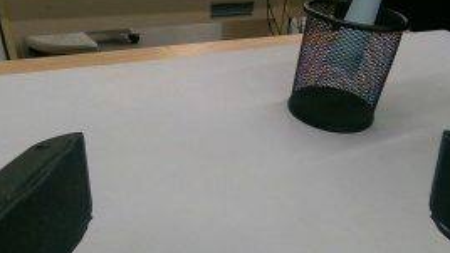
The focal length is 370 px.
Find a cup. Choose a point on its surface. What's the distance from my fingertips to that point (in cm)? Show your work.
Where the fingertips would meet: at (253, 144), depth ≈ 11.2 cm
Cup: at (346, 52), depth ≈ 28.9 cm
Ahead = object depth - fingertip depth = 28.9 - 11.2 = 17.7 cm
Right of the fingertips ≈ 9.1 cm
Down from the fingertips ≈ -6.3 cm
Straight-line distance = √(ahead² + right² + down²) = √(17.7² + 9.1² + (-6.3)²) = 20.9 cm
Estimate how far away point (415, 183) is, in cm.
26.9
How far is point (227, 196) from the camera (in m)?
0.243
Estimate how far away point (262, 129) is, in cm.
31.9
